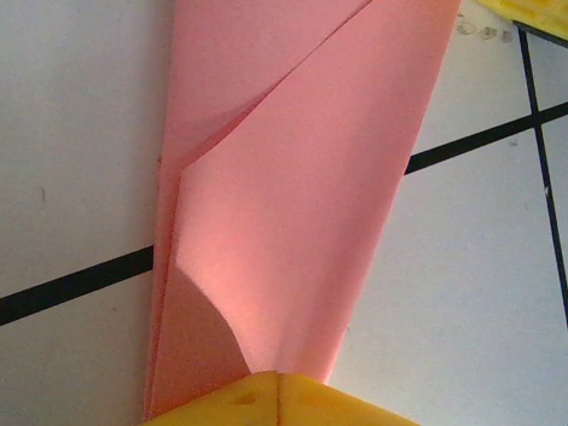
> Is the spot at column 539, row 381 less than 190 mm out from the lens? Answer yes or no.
yes
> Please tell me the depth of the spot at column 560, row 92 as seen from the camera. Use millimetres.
154 mm
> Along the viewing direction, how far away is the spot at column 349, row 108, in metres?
0.11 m
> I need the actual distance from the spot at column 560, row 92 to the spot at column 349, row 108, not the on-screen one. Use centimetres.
9 cm
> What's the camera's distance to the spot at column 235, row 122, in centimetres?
9 cm
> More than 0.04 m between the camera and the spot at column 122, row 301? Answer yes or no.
yes
